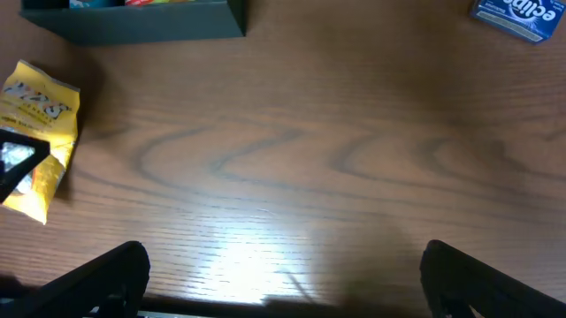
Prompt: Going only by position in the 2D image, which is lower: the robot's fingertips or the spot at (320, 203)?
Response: the robot's fingertips

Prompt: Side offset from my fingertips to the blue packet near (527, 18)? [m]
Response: 0.244 to the right

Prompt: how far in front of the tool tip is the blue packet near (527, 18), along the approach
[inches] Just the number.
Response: 9.7

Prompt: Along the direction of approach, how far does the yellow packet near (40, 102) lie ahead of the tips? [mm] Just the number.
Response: 236

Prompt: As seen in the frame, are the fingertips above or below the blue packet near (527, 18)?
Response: below

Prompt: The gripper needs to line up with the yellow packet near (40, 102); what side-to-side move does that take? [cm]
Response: 26.7 to the left

